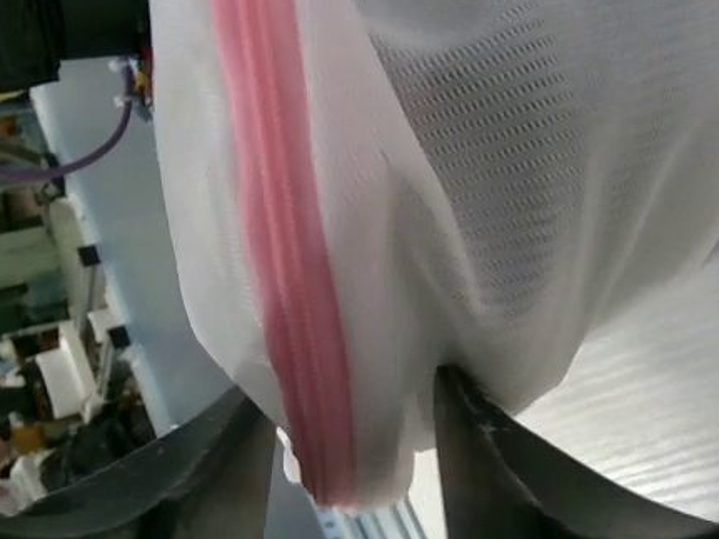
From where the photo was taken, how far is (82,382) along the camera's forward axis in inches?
40.61

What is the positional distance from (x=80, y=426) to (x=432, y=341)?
1.090m

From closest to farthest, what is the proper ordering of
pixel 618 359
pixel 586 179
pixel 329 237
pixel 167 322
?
pixel 329 237 < pixel 586 179 < pixel 618 359 < pixel 167 322

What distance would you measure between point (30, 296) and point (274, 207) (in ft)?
19.511

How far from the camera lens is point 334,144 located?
96 mm

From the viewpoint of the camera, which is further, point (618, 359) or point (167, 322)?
point (167, 322)

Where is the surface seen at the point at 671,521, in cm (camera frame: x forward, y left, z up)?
(6.5, -3.2, -2.6)

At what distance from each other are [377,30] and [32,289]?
5959mm

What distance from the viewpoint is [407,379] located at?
11.9 cm

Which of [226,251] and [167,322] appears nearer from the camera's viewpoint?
[226,251]

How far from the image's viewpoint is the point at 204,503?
0.079 metres

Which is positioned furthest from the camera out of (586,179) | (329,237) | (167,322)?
(167,322)

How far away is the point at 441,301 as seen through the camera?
0.384ft

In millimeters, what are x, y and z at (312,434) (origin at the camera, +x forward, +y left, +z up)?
(112, 8, -28)

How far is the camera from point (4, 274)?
5.311 metres

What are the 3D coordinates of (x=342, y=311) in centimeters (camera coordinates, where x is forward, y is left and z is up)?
(10.3, 0.3, -0.7)

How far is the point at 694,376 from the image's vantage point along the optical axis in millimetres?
185

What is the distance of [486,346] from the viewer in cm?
12.5

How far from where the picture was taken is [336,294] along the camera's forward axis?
0.335 ft

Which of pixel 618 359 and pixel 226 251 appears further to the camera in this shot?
pixel 618 359

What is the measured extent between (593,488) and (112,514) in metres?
0.058

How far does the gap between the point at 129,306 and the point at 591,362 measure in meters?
0.708

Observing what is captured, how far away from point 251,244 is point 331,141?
0.020 m
